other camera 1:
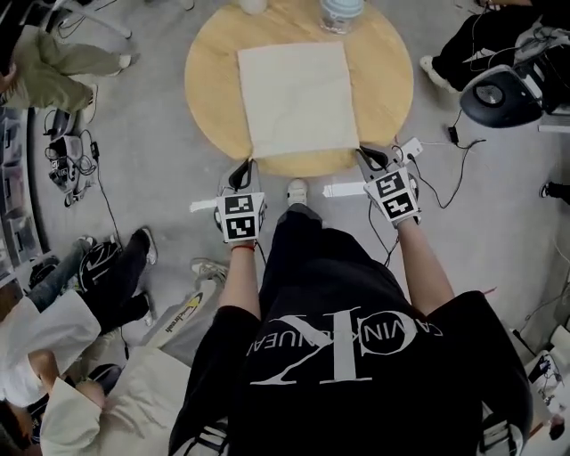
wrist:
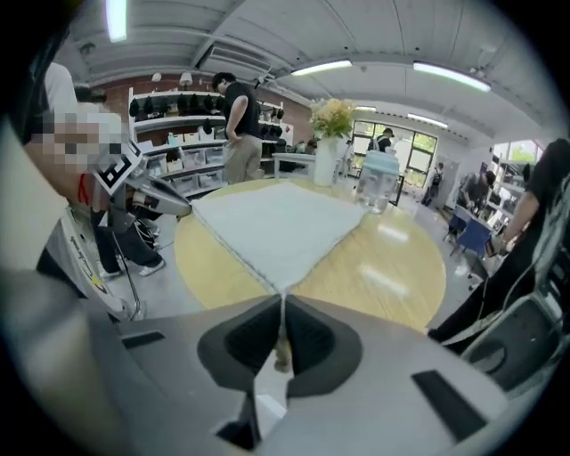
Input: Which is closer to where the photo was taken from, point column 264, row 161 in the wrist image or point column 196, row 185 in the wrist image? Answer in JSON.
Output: {"value": "point column 196, row 185 in the wrist image"}
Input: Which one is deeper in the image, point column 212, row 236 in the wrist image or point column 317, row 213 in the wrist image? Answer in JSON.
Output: {"value": "point column 317, row 213 in the wrist image"}
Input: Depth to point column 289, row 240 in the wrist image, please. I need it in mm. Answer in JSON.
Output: {"value_mm": 195}
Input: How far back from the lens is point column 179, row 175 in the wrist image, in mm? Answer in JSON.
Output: {"value_mm": 1860}
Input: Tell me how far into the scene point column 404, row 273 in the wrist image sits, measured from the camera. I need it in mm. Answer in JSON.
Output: {"value_mm": 150}
